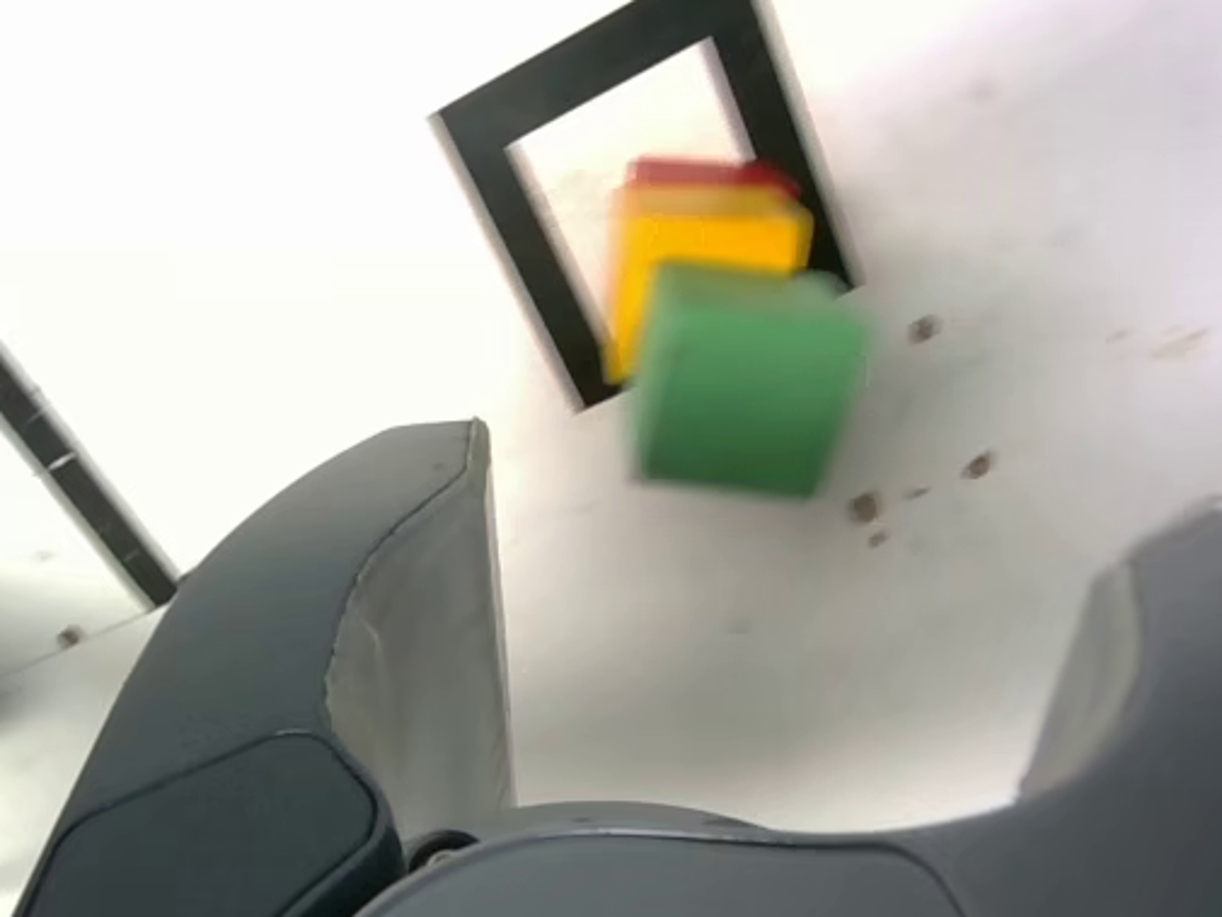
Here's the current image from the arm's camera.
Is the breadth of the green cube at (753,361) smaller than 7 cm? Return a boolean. True
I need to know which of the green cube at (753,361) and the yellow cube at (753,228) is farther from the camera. yellow cube
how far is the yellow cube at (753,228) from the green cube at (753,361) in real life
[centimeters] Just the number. 4.7
